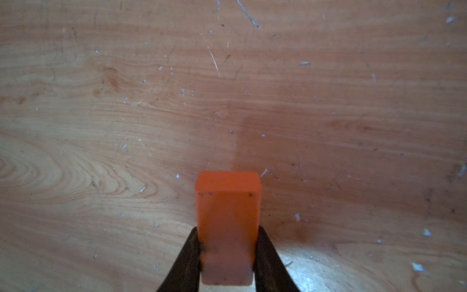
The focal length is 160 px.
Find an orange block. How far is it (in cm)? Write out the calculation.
Position in the image: (229, 193)
Endpoints: (197, 228), (258, 228)
Span in the image = 258 - 197 = 61 px
Real span ≈ 2.9 cm
Distance from the camera = focal length * real span / span in the image = 160 * 2.9 / 61 = 7.6 cm
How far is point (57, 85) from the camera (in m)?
0.159
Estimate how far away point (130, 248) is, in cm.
13.6
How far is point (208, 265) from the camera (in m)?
0.083
